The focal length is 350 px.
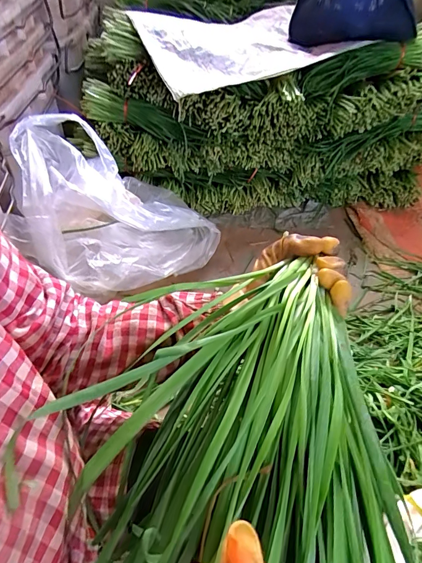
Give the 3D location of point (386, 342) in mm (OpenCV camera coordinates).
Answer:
(405, 140, 805)

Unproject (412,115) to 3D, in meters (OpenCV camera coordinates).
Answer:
(0.558, -0.458, 0.968)

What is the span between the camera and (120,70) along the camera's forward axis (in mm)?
876

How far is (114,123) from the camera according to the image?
952 millimetres

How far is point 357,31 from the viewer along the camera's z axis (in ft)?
3.281

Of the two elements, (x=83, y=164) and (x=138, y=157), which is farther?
(x=138, y=157)

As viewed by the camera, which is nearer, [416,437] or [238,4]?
[416,437]

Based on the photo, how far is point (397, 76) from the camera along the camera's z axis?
908 millimetres

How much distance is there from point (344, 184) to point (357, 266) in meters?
0.270

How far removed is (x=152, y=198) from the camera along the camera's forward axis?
916 millimetres

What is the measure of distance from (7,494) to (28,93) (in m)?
0.969

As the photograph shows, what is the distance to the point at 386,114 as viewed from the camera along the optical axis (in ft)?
3.094

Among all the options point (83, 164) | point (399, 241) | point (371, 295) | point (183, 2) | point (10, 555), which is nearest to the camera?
point (10, 555)

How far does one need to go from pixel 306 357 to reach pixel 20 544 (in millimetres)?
210

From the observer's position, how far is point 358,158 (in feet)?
3.345

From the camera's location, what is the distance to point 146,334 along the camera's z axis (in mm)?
322

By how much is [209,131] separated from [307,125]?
10.60 inches

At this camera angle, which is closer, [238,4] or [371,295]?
[371,295]

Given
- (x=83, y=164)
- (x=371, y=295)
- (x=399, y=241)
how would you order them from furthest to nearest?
1. (x=399, y=241)
2. (x=371, y=295)
3. (x=83, y=164)

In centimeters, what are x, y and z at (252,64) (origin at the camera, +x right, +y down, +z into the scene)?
(10.6, -55.5, 89.5)

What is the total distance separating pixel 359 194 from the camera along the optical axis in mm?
1084

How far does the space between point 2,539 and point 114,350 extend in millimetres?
154

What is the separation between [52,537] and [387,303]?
34.73 inches
